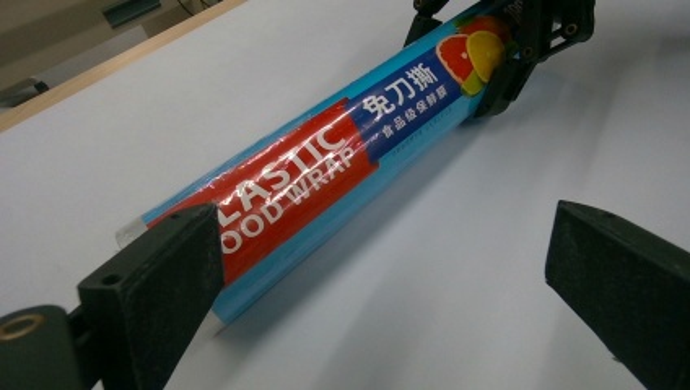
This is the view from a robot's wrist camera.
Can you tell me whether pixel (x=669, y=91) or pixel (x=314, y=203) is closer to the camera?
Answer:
Pixel (x=314, y=203) is in front.
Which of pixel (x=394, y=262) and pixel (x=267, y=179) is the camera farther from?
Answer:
Pixel (x=394, y=262) is more distant.
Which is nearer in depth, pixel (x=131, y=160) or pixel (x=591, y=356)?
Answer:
Pixel (x=591, y=356) is closer to the camera.
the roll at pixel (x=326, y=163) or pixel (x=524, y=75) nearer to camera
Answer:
The roll at pixel (x=326, y=163) is nearer the lens.
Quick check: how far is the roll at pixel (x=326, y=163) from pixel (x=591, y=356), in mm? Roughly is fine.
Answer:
Roughly 138 mm in a straight line.
